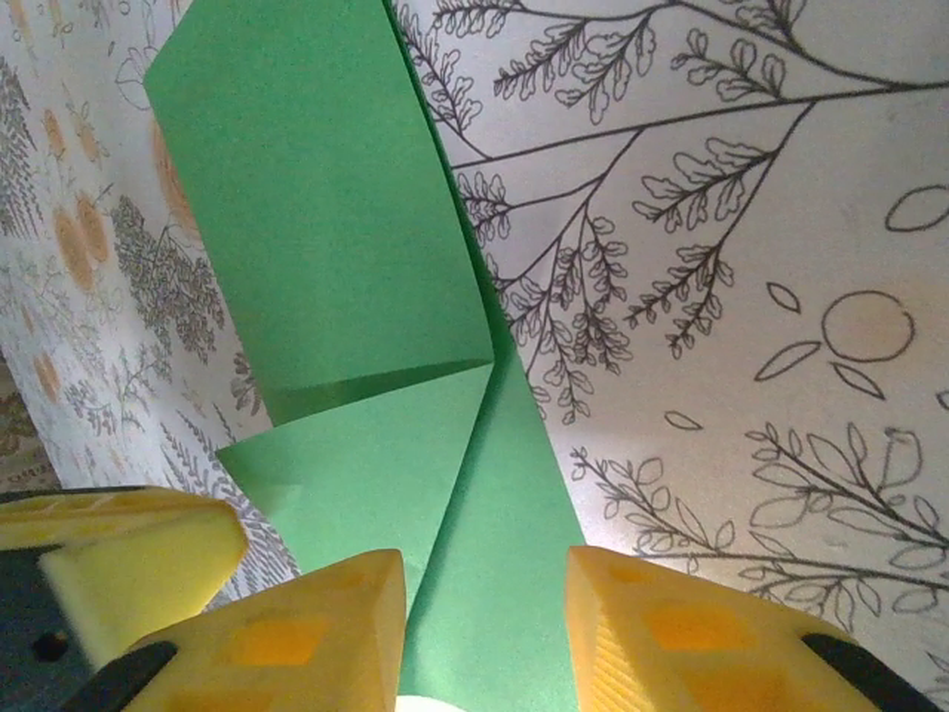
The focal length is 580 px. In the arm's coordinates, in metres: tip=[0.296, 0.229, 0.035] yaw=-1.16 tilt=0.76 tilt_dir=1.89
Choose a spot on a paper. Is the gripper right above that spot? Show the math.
Paper: pixel (407, 444)
Where the gripper would land: (567, 511)
Offset right in the image ≈ -0.038 m
Offset up in the image ≈ 0.003 m
Image right, in the arm's axes = (cos(yaw), sin(yaw)) = (cos(-1.16), sin(-1.16)) = (0.399, -0.917)
Image up, in the arm's axes = (-sin(yaw), cos(yaw)) = (0.917, 0.399)
Move = offset right · image right + offset up · image up = -0.038 · (0.399, -0.917) + 0.003 · (0.917, 0.399) = (-0.012, 0.036) m
Goal = tip + move = (0.296, 0.229) + (-0.012, 0.036) = (0.284, 0.265) m
Length of the move = √((-0.012)² + 0.036²) = 0.038 m
Lined up (within 0.02 m)? 0.038 ≥ 0.02, so no
